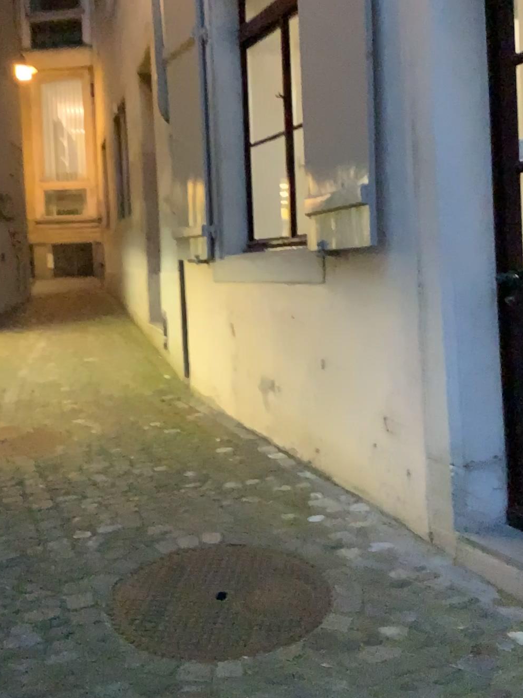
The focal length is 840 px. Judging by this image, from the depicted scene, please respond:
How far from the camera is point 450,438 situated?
3.08m

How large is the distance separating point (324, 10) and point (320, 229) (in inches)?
35.7

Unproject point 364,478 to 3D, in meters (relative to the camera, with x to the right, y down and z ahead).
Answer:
(0.43, 0.54, 3.58)

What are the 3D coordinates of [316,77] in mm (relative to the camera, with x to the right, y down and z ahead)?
(236, -1159, 3548)

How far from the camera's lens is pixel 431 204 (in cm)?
294

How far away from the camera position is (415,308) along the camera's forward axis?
302 cm

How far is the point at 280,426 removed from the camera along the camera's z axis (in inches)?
173

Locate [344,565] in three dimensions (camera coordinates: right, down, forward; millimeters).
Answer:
(289, 757, 3019)

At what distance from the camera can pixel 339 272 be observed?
3554 mm

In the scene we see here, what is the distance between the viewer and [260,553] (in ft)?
10.3

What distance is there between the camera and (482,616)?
2.65 metres

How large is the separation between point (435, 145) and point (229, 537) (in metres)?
1.65

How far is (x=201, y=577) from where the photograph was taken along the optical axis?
2980 millimetres

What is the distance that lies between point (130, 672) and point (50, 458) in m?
2.00

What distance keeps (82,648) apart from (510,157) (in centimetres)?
213

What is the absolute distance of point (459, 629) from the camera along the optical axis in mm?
2579

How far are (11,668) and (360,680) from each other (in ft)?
3.24
